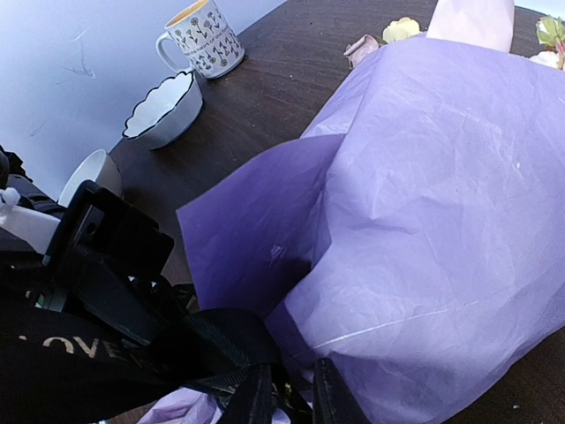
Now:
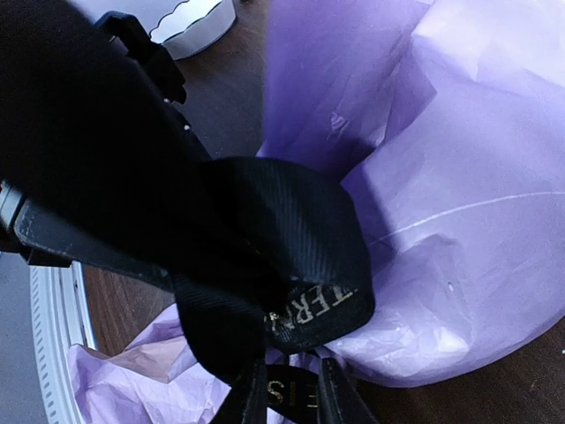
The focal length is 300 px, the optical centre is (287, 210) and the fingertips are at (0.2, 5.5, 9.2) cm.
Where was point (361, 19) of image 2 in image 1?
[286, 171]
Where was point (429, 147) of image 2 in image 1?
[334, 283]
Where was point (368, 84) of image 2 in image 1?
[297, 217]
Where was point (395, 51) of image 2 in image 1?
[318, 182]
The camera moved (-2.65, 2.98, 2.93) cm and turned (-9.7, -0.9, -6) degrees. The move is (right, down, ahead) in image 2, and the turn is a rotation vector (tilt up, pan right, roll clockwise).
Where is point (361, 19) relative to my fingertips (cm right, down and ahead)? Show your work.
Same point in image 1: (286, 171)
Lens distortion: too large to triangulate
Depth ≈ 9.6 cm
Right of the camera ≈ 2.8 cm
Down from the camera ≈ -7.2 cm
From the fingertips = (right, down, depth) - fingertips = (2.8, -7.2, 9.6) - (0.2, 5.5, 9.2) = (2.6, -12.7, 0.4) cm
Between the fingers? no
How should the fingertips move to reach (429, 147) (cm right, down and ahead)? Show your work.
Same point in image 1: (334, 283)
Lens distortion: too large to triangulate
Depth ≈ 8.0 cm
Right of the camera ≈ 4.2 cm
Down from the camera ≈ -1.9 cm
From the fingertips = (right, down, depth) - fingertips = (4.2, -1.9, 8.0) - (0.2, 5.5, 9.2) = (4.0, -7.4, -1.2) cm
Between the fingers? no
